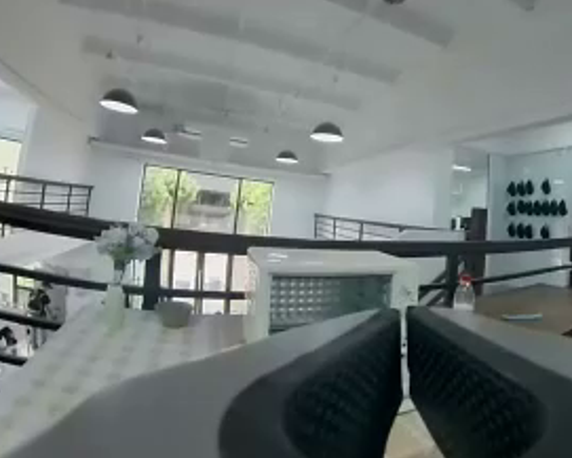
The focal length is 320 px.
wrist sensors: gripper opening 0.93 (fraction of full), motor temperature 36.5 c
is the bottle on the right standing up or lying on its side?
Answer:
standing up
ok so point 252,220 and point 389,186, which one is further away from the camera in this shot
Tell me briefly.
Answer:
Of point 252,220 and point 389,186, the camera is farther from point 252,220.
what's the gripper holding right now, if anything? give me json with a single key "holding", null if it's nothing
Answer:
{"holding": null}
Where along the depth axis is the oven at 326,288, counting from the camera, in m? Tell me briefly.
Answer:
The camera sees the oven at 326,288 at a depth of 0.91 m.
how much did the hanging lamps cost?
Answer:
can't tell what they cost from a photo.
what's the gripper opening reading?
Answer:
0.93 of full
